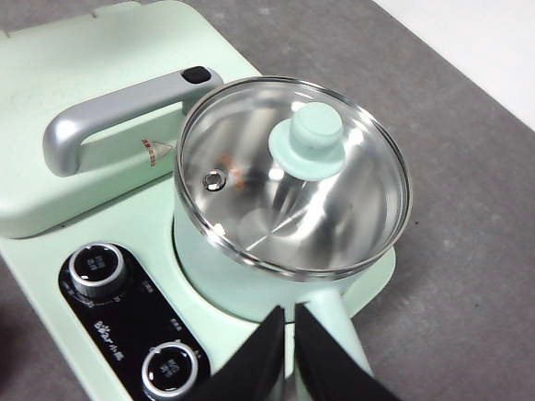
Question: The lid at (271, 204), left or right of the fingertips, and how much? Use mm.
Answer: 14 to the left

Question: would 90 millimetres of forward travel leave the gripper short of the lid at (271, 204)
(yes/no)
Answer: yes

